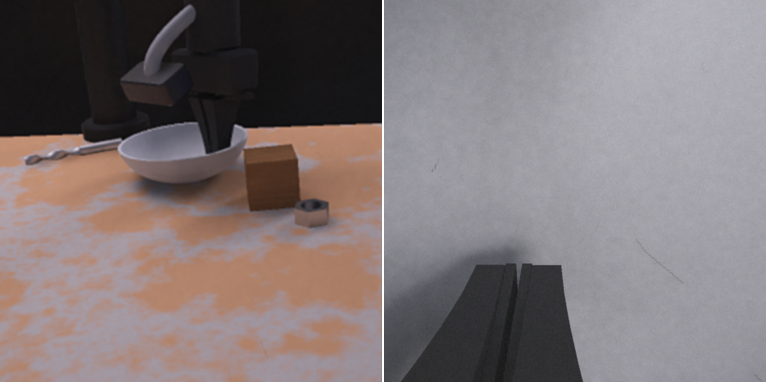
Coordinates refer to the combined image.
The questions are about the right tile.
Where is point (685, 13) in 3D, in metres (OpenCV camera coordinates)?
(0.019, -0.031, 0.082)

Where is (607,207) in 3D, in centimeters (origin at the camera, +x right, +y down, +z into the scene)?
(0.7, 0.3, 9.8)

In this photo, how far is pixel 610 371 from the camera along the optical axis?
4.35 inches

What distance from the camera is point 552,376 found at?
6.0 centimetres

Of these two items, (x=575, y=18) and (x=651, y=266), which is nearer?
(x=575, y=18)

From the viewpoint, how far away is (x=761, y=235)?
0.334 ft

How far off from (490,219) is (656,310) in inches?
1.74

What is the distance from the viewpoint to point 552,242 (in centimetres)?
10.1

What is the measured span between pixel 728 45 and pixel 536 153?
4.1cm

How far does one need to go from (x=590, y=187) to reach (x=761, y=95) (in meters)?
0.04

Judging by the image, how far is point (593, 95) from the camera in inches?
3.53

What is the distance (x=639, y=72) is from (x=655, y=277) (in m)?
0.04

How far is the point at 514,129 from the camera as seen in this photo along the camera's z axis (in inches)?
3.49

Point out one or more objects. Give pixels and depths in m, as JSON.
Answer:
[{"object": "bowl", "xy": [572, 176], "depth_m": 0.096}]

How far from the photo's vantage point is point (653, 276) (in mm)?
105

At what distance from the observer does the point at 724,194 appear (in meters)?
0.10

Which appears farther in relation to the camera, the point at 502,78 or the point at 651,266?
the point at 651,266
